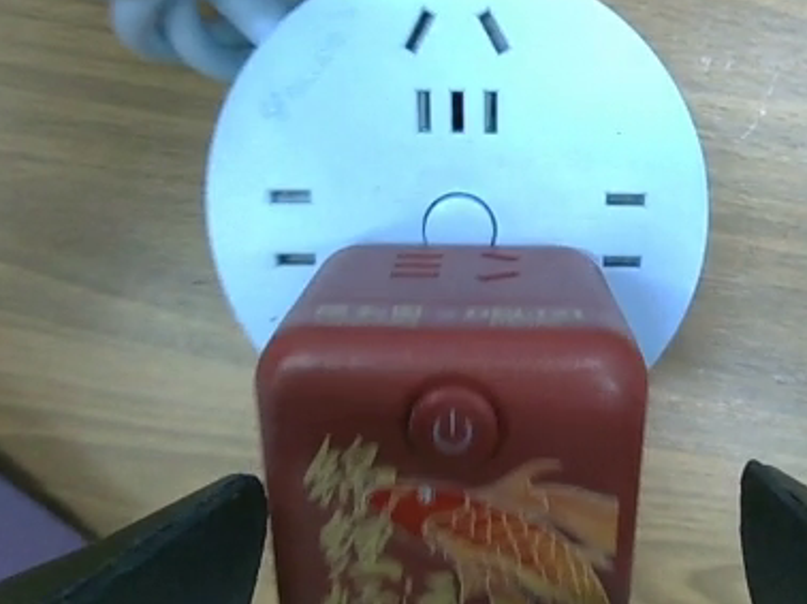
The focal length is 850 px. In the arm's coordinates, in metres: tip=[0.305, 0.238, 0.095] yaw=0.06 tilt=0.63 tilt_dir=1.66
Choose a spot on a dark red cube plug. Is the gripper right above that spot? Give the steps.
Dark red cube plug: at (451, 479)
Where the gripper would land: (500, 488)
Gap right in the image ≈ -0.005 m
Gap up in the image ≈ 0.013 m
Image right, in the arm's axes = (cos(yaw), sin(yaw)) = (cos(0.06), sin(0.06)) = (0.998, 0.060)
Image up, in the arm's axes = (-sin(yaw), cos(yaw)) = (-0.060, 0.998)
Move = gap right × image right + gap up × image up = -0.005 × (0.998, 0.060) + 0.013 × (-0.060, 0.998) = (-0.006, 0.013) m
New position = tip + move = (0.305, 0.238) + (-0.006, 0.013) = (0.299, 0.251) m
Distance to move = √((-0.006)² + 0.013²) = 0.014 m
Lined up (within 0.02 m)? 0.014 < 0.02, so yes
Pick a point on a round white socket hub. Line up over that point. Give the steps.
Round white socket hub: at (457, 139)
Where the gripper would land: (500, 488)
Gap right in the image ≈ -0.008 m
Gap up in the image ≈ 0.061 m
Image right, in the arm's axes = (cos(yaw), sin(yaw)) = (cos(0.06), sin(0.06)) = (0.998, 0.060)
Image up, in the arm's axes = (-sin(yaw), cos(yaw)) = (-0.060, 0.998)
Move = gap right × image right + gap up × image up = -0.008 × (0.998, 0.060) + 0.061 × (-0.060, 0.998) = (-0.012, 0.060) m
New position = tip + move = (0.305, 0.238) + (-0.012, 0.060) = (0.293, 0.298) m
Distance to move = √((-0.012)² + 0.060²) = 0.061 m
Lined up before moving (within 0.02 m)? 0.061 ≥ 0.02, so no
